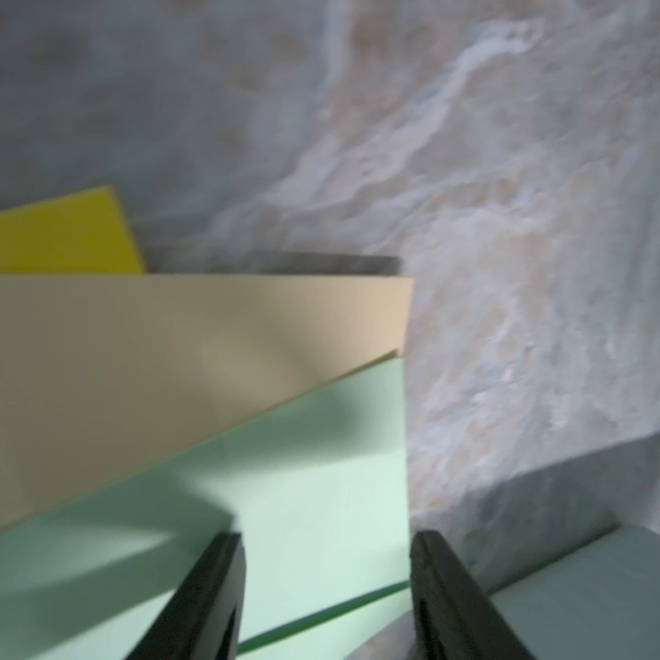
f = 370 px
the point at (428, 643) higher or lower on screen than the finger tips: Lower
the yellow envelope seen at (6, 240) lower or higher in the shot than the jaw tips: Higher
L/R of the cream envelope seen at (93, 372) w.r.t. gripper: Left
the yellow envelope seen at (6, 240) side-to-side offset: Left by 6 centimeters
